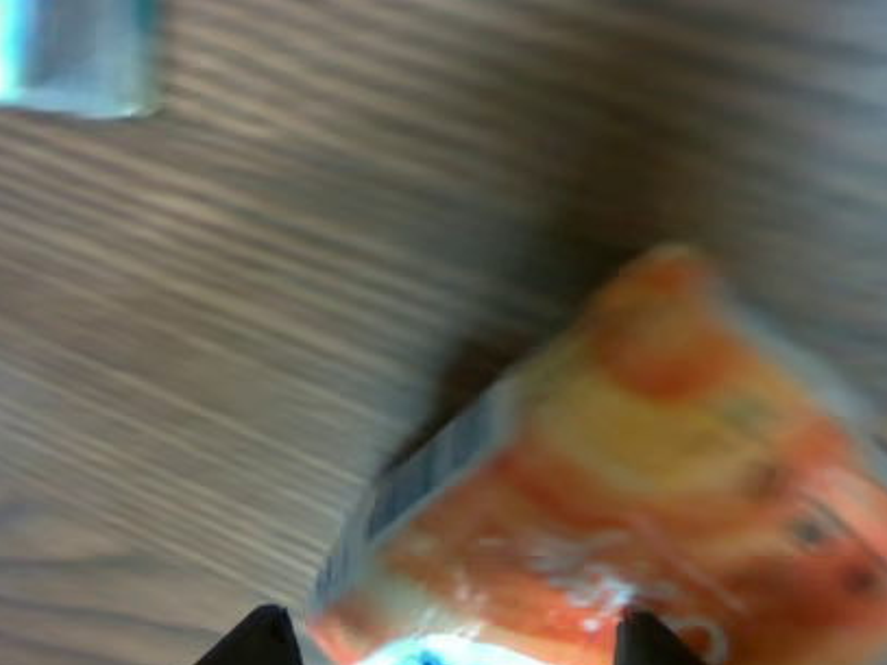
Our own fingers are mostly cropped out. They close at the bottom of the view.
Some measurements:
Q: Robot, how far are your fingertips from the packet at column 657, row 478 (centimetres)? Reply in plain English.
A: Distance from the fingertips to the packet at column 657, row 478: 3.4 centimeters.
